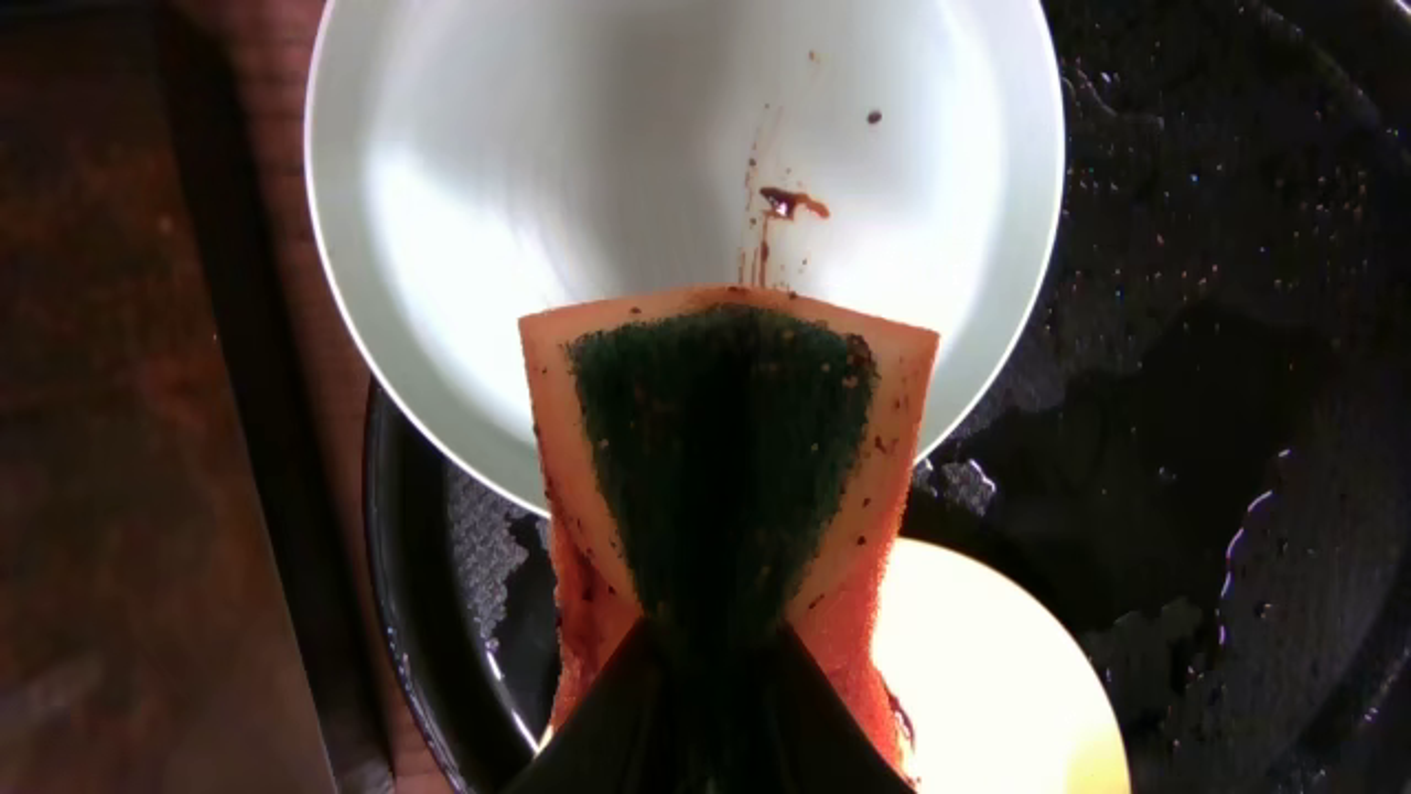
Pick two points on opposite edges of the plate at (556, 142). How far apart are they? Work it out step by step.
Physical size ≈ 18.3 cm
Edges: (322, 256), (1046, 256)
Size in pixels = 1046 - 322 = 724 px
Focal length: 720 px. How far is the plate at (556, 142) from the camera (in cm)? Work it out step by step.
Distance from the camera = focal length * physical size / size in pixels = 720 * 18.3 / 724 = 18.2 cm
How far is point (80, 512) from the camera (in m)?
0.209
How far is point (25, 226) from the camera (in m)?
0.197
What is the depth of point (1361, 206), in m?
0.219
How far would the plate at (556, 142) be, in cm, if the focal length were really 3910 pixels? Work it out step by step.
Distance from the camera = focal length * physical size / size in pixels = 3910 * 18.3 / 724 = 98.8 cm
